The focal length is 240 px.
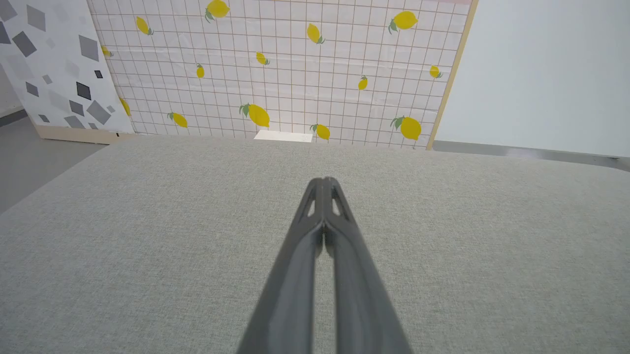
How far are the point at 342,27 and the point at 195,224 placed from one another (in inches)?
26.76

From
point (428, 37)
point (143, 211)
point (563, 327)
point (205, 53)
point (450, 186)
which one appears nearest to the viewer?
point (563, 327)

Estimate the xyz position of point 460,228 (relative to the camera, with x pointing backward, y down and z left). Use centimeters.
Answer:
(-26.2, 6.6, -15.9)

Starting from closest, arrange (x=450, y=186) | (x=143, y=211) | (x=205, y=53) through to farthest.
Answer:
(x=143, y=211), (x=450, y=186), (x=205, y=53)

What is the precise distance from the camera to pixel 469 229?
0.263 m

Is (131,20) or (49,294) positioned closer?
(49,294)

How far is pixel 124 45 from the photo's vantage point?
77.6 cm

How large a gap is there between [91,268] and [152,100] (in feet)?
2.781

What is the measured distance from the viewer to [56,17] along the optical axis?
0.738 m

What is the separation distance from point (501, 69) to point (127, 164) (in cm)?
115.2

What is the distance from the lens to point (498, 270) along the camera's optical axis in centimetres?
22.1

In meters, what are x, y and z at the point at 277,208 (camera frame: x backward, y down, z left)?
(-0.275, 0.045, 0.042)

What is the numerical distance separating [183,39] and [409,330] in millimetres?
919

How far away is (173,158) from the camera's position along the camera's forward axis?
362mm

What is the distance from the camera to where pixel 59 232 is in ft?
0.789

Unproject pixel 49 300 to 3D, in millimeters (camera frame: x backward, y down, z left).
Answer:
(-184, 108, 215)

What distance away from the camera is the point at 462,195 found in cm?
31.3

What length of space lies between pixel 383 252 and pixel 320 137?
696 mm

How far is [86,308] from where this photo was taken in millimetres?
181

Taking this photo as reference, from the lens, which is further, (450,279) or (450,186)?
(450,186)

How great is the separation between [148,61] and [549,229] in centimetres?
107.4

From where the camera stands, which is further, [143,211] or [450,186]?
[450,186]

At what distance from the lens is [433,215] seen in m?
0.278
